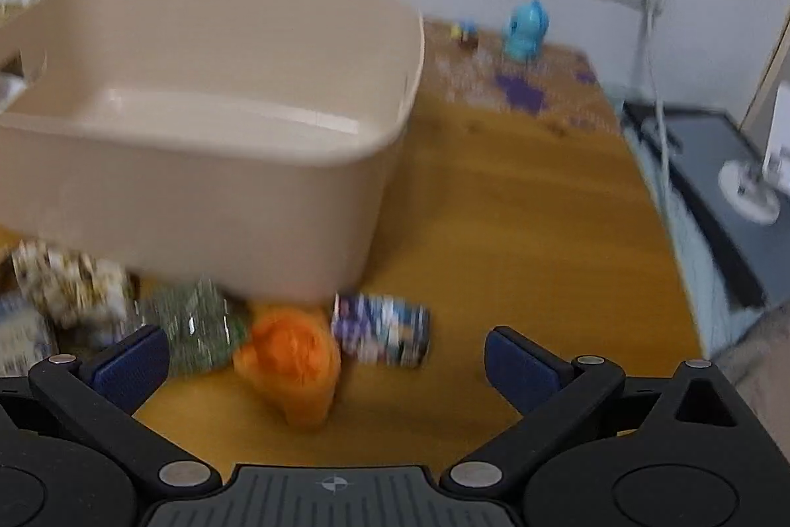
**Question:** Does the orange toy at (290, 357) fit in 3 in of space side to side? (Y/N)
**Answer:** Y

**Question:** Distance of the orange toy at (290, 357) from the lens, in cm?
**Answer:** 22.1 cm

